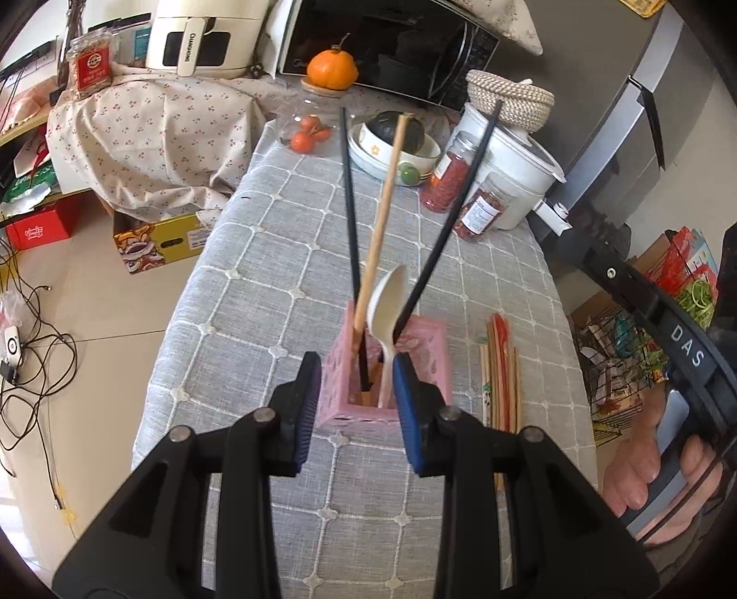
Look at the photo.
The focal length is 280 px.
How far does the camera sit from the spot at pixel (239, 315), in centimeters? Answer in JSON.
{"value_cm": 26.3}
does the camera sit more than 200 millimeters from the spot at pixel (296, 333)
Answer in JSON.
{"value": true}
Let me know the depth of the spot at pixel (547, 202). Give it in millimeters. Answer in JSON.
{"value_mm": 453}
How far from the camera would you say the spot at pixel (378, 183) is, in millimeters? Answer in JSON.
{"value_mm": 466}
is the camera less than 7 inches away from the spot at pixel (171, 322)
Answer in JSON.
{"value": false}
